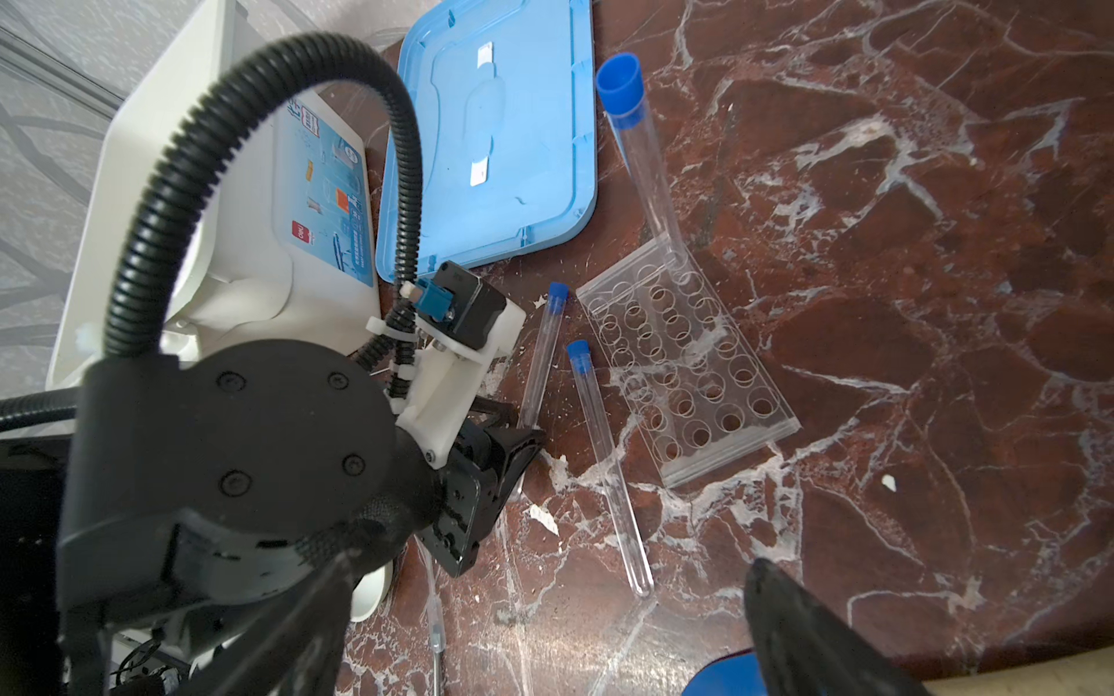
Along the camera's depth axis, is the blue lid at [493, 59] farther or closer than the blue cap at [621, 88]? farther
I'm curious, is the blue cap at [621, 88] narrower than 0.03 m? yes
